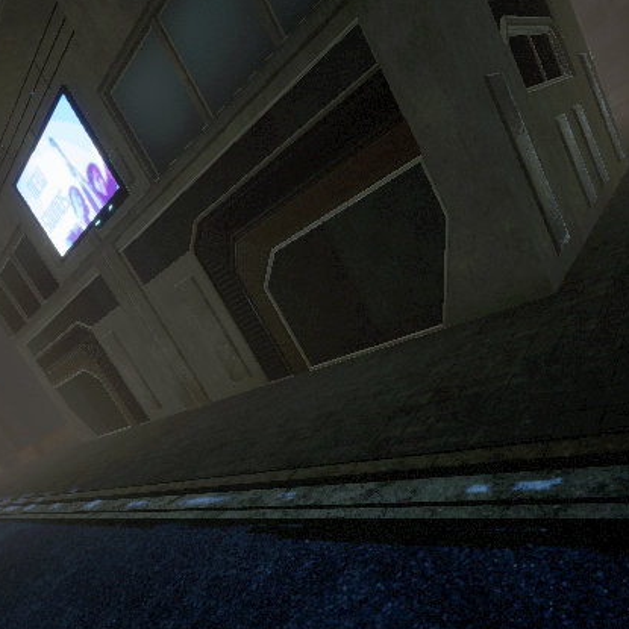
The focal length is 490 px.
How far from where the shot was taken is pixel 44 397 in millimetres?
30210

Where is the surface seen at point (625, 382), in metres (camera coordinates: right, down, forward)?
(3.20, 0.73, 5.09)

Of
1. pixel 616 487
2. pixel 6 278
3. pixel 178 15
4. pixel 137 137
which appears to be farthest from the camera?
pixel 6 278

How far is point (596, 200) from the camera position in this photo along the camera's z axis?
508 inches

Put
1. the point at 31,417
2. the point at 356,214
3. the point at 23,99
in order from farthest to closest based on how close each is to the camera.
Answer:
the point at 31,417
the point at 23,99
the point at 356,214

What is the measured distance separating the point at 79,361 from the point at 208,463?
13.5 metres

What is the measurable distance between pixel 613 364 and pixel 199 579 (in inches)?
215

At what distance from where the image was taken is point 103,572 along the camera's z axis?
7.24 meters

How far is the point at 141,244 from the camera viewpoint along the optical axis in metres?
15.0

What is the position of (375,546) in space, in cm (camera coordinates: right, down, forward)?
(59, 229, 454)

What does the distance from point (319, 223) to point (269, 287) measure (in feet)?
8.12

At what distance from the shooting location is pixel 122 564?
23.5 ft

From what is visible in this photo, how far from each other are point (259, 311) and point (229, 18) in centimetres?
640

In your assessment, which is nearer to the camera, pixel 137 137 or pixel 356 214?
pixel 356 214

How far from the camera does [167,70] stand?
12008 mm

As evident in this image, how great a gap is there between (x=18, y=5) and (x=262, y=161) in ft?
27.0

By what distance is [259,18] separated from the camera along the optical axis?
10.3 meters

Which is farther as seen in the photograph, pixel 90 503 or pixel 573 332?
pixel 90 503

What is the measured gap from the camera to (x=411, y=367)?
9024mm

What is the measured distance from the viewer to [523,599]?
3.20m

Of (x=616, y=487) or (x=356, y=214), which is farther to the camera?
(x=356, y=214)

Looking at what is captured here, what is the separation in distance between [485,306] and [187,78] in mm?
8303

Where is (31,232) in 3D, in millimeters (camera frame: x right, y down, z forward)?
(-10613, -2978, 18253)
